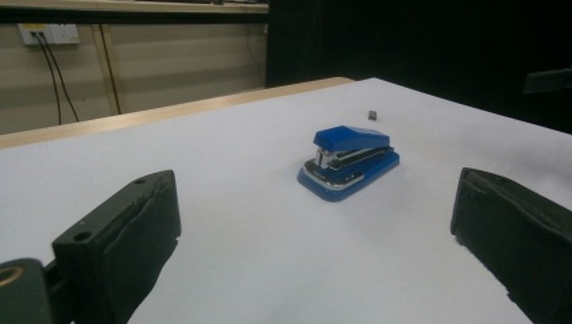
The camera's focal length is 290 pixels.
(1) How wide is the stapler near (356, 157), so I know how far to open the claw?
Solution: 0.071 m
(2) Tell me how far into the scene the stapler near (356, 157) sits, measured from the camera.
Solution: 0.316 m
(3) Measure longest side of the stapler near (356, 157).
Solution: 0.111 m
